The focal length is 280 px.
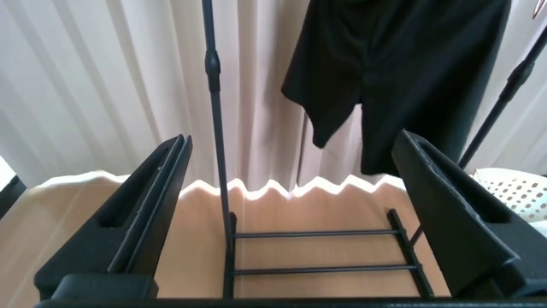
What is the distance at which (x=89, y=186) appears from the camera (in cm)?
148.0

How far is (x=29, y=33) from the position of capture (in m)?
0.942

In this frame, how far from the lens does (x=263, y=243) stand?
1.238 m

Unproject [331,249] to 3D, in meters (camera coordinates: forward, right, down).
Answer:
(1.222, 0.266, 0.413)

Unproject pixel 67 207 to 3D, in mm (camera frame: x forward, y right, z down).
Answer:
(1374, -1002, 259)

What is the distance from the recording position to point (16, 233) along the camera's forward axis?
4.130ft

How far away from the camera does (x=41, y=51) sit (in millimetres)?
984

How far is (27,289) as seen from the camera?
1.061 m

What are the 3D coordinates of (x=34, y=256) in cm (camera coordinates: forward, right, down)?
(117.0, -99.3, 42.6)

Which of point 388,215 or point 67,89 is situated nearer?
point 67,89

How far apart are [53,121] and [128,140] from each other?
0.305m

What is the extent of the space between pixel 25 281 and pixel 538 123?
2331 mm

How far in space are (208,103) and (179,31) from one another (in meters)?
0.287

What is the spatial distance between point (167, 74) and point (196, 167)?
500 millimetres

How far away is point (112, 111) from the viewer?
1162 millimetres

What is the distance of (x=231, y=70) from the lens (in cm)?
104.7

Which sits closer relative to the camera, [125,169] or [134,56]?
[134,56]

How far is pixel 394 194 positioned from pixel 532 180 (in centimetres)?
55.6

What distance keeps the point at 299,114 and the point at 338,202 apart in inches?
21.62

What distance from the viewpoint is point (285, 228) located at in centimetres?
130.7

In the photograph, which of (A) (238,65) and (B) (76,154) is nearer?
(A) (238,65)
